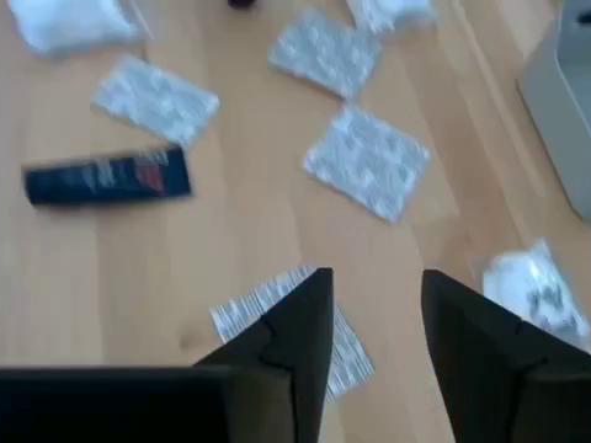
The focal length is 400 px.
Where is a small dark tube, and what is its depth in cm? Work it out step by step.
Position in the image: (139, 177)
Edge pixels: (103, 158), (110, 202)
Size in the image = √((110 − 103)² + (202 − 158)²) = 45 px
Real size ≈ 3.2 cm
Depth = focal length × real size ÷ size in the image = 400 × 3.2 ÷ 45 = 28.4 cm
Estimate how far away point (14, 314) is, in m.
0.26
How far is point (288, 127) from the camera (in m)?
0.35
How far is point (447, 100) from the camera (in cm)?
38.9
